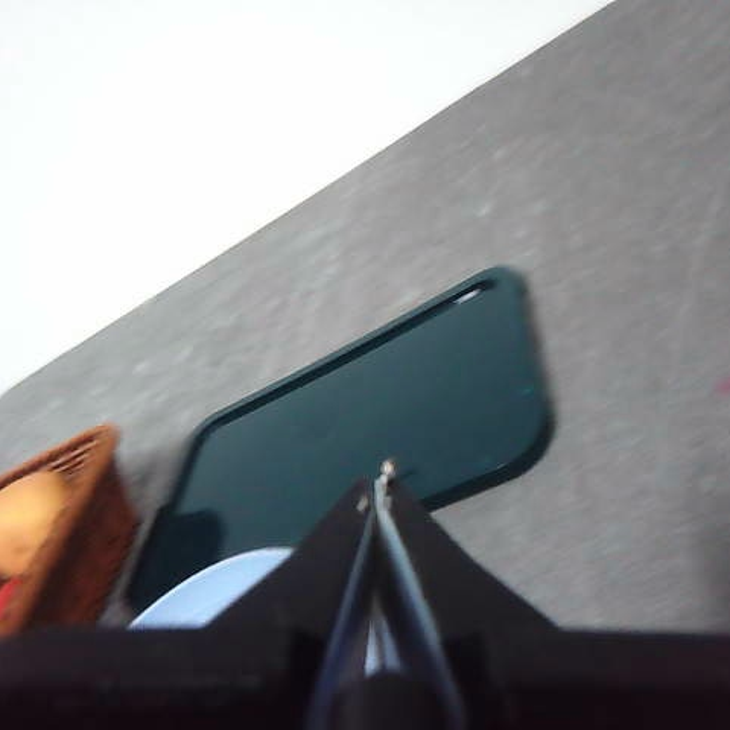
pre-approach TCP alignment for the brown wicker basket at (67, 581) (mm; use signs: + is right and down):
[-169, 176]
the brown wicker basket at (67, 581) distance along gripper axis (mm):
205
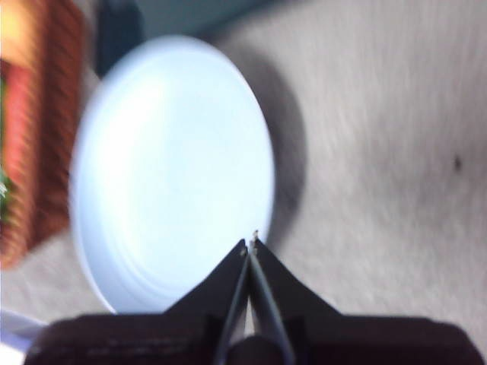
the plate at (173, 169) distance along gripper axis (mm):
151
